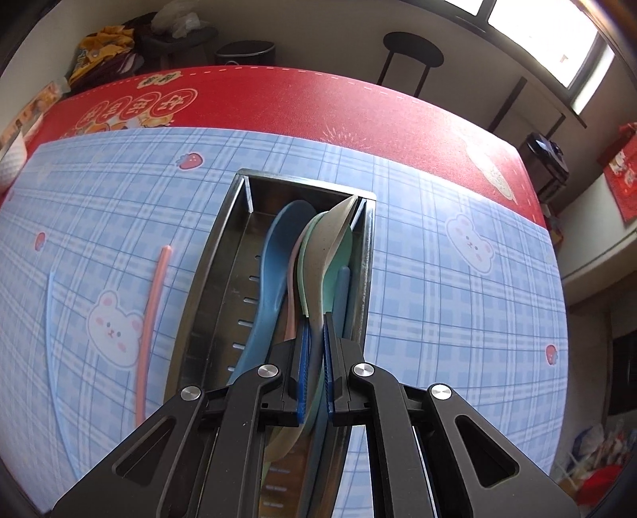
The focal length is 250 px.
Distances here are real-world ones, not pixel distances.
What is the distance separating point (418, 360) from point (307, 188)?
0.471 ft

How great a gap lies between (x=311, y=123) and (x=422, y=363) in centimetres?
26.3

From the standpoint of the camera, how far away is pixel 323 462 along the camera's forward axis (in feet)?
0.337

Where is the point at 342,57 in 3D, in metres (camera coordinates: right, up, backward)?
(0.118, 0.868, -0.754)

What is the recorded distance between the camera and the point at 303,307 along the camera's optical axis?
4.39 inches

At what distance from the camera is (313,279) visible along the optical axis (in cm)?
11.1

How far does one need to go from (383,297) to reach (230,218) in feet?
0.390

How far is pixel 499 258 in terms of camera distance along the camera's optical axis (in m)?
0.206

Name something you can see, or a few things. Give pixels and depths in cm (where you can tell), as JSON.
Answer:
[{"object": "beige spoon", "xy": [333, 234], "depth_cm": 11.3}, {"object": "steel utensil tray", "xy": [223, 255], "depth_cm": 14.5}, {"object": "green spoon", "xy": [338, 259]}, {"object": "blue spoon", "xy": [274, 263], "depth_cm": 14.6}, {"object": "stool", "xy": [412, 55]}]

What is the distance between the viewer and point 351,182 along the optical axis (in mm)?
216

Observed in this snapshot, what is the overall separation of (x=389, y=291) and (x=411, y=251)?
43mm

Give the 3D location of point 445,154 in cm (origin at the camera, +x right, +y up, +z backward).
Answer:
(16.8, 14.1, -26.1)

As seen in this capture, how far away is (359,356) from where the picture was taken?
0.088 metres

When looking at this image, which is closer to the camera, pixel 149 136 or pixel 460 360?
pixel 460 360

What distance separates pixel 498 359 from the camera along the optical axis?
0.162 m

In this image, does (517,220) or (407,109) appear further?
(407,109)

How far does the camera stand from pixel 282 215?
153 millimetres

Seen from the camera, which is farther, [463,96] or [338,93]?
[463,96]
